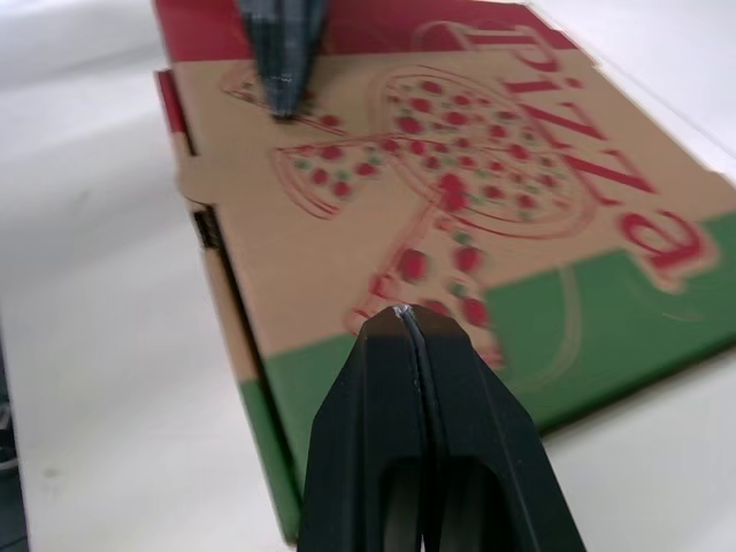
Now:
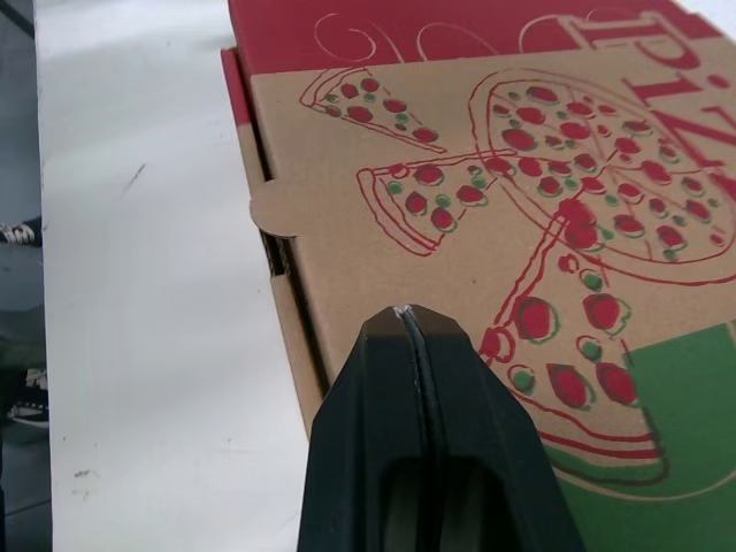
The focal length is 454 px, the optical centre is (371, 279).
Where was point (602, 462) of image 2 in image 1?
hidden
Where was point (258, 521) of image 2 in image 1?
[209, 471]
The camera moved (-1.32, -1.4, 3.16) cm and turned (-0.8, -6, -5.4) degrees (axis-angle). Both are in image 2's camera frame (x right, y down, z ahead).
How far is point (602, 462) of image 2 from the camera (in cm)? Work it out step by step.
Match in image 1: hidden, so can't triangulate
Depth by eye ~ 9.5 cm
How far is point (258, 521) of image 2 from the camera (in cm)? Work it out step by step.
Match in image 1: (209, 471)
Lens distortion: small
With the camera's turn undone = (209, 471) rotated by (0.8, 6, 5.4) degrees = (245, 444)
Disparity in y = 444 - 521 = -77 px
Pixels from centre = 444 - 279 = 165 px
Depth = (focal length * move down - pixels from centre * move ahead) / disparity = (454 * (-1.4) - 165 * 3.16) / (-77) = (-635.6 - 521.4) / (-77) = -1157 / (-77) = 15.0 cm
